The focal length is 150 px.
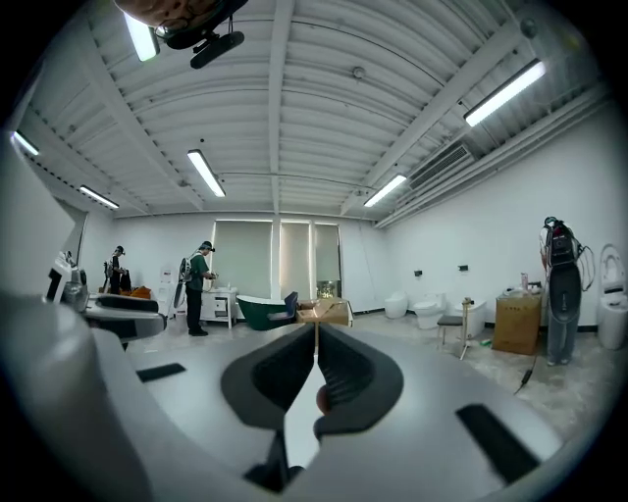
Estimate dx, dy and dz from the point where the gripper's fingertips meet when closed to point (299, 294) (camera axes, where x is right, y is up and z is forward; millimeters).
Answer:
(-521, -1093, 3809)

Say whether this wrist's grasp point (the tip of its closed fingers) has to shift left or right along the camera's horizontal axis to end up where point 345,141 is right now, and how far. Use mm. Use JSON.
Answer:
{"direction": "right", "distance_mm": 400}

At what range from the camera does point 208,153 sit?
180.8cm

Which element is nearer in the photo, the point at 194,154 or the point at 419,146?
the point at 194,154

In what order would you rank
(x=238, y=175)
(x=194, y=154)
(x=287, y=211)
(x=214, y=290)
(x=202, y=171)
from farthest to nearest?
(x=287, y=211), (x=214, y=290), (x=238, y=175), (x=202, y=171), (x=194, y=154)

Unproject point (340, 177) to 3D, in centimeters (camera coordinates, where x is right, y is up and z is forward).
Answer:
(43.3, 149.2, 279.0)

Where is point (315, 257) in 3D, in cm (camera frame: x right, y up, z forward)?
(-10.7, -14.3, 410.3)

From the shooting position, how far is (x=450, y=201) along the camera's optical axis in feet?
8.116

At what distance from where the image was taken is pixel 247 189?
3.007m

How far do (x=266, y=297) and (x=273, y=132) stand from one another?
11.540ft

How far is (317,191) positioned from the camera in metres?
3.292

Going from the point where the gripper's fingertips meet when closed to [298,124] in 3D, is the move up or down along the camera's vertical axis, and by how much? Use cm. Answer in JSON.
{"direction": "up", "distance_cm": 173.3}

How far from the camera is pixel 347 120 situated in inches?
59.91

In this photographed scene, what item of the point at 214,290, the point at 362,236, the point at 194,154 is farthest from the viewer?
the point at 362,236

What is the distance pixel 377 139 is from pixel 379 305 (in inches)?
165.59

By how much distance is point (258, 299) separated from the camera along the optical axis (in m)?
3.200

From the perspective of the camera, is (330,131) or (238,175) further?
(238,175)

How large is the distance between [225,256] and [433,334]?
494.1cm

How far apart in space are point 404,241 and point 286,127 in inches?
153.50

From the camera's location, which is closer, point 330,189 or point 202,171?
point 202,171

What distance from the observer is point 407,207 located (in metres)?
3.154

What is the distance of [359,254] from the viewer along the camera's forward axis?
439.6 cm

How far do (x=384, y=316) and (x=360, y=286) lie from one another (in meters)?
1.059

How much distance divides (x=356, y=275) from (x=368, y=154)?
314.8cm

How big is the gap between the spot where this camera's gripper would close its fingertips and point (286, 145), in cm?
252.0

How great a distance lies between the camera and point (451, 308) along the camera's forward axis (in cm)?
242.5

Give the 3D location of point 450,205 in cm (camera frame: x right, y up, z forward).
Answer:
(279.0, 99.7, 248.1)
